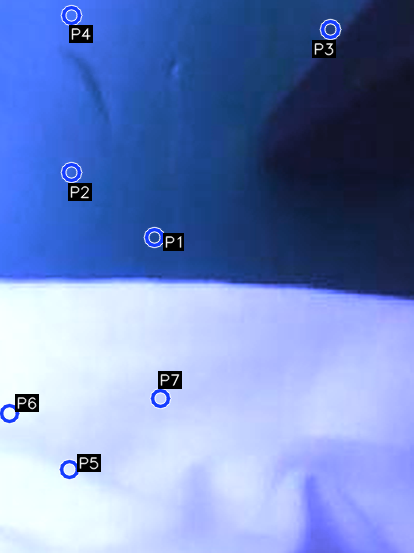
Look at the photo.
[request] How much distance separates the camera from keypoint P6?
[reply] 9.9cm.
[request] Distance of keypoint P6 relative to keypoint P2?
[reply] 2.7cm.
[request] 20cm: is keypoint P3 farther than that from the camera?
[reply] No.
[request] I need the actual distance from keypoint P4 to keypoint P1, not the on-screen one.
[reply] 2.5cm.
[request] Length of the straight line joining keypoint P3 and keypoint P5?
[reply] 5.8cm.
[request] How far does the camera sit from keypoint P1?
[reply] 11.2cm.
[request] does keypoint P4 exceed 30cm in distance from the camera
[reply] No.
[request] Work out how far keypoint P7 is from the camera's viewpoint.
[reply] 10.5cm.
